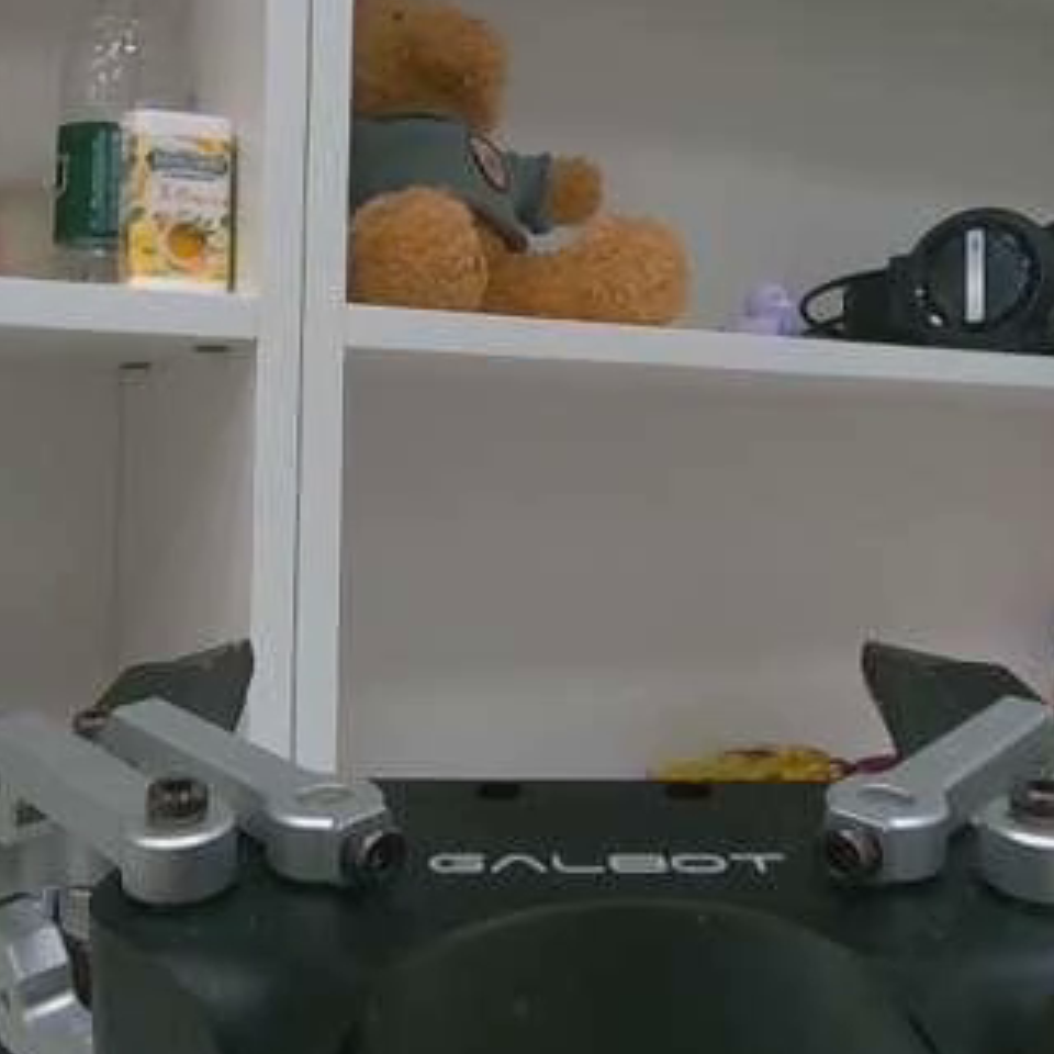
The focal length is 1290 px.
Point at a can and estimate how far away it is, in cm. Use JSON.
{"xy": [172, 156], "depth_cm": 54.2}
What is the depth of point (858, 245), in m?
1.016
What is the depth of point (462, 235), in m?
0.584
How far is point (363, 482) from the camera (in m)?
0.798
